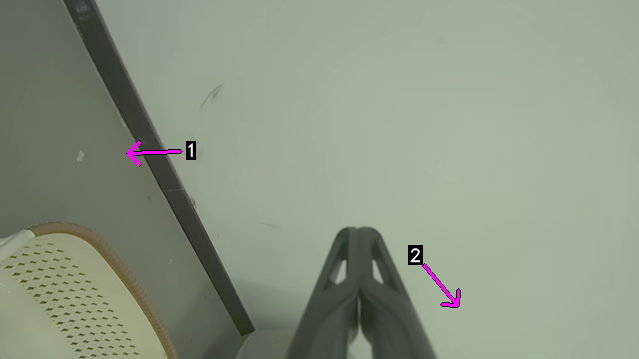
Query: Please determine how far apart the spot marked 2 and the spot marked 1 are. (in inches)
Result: 27.0 inches
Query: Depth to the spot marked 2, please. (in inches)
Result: 27.5 inches
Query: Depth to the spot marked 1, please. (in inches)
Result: 25.5 inches
